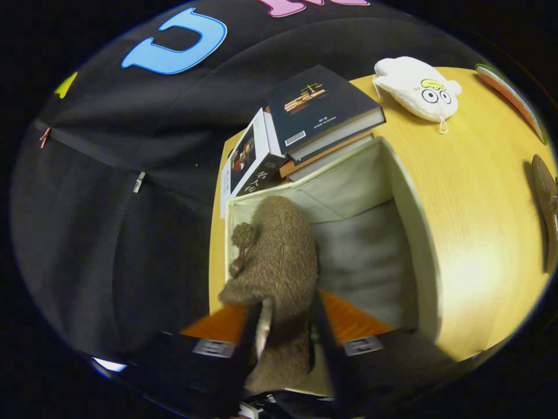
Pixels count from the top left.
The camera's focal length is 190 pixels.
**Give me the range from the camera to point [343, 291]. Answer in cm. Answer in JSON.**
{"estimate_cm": 24.8}

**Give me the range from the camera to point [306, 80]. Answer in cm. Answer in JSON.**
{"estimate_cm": 32.0}

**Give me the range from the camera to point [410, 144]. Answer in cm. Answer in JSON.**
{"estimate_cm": 26.9}

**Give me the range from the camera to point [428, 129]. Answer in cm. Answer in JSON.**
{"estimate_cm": 24.7}

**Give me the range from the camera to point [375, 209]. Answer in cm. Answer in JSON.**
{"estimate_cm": 25.9}

